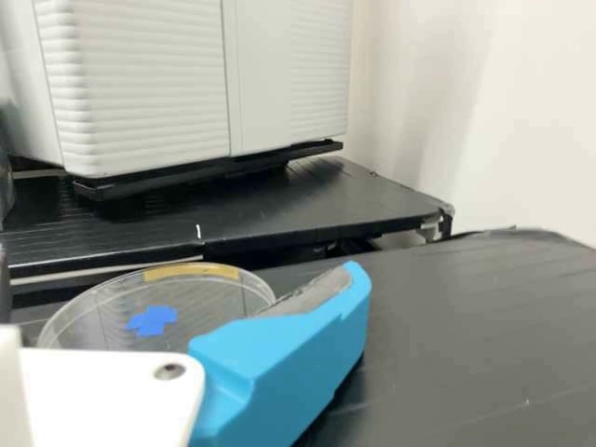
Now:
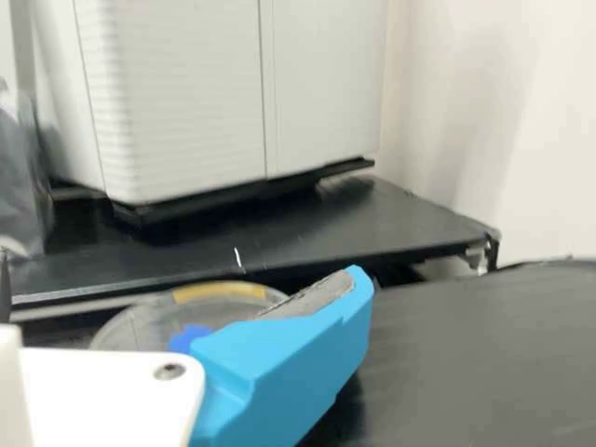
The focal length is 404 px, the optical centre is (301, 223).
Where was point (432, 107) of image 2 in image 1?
[396, 90]
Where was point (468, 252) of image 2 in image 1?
[423, 226]
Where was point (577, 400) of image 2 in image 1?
[500, 347]
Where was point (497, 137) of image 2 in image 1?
[455, 117]
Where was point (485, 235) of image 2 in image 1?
[439, 210]
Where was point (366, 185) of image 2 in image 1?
[333, 167]
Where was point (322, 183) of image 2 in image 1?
[291, 165]
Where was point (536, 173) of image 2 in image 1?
[490, 152]
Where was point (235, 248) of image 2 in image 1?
[197, 224]
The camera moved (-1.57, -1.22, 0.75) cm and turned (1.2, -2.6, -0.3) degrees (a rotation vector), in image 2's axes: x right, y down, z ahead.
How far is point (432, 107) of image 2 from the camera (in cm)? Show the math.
Same point in image 1: (396, 90)
Lens distortion: small
With the camera's turn undone = (396, 90) rotated by (-1.2, 2.6, 0.3) degrees = (416, 98)
Shift in x = 416 - 432 = -16 px
Pixels from centre = 416 - 301 = 115 px
Depth = (focal length · move right - pixels from centre · move ahead) / shift = (404 · (-1.57) - 115 · 0.75) / (-16) = (-634.28 - 86.25) / (-16) = -720.53 / (-16) = 45.0 cm
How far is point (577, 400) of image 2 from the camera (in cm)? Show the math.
Same point in image 1: (500, 347)
Lens distortion: small
With the camera's turn undone = (500, 347) rotated by (-1.2, 2.6, 0.3) degrees = (524, 361)
Shift in x = 524 - 577 = -53 px
Pixels from centre = 524 - 301 = 223 px
Depth = (focal length · move right - pixels from centre · move ahead) / shift = (404 · (-1.57) - 223 · 0.75) / (-53) = (-634.28 - 167.25) / (-53) = -801.53 / (-53) = 15.1 cm
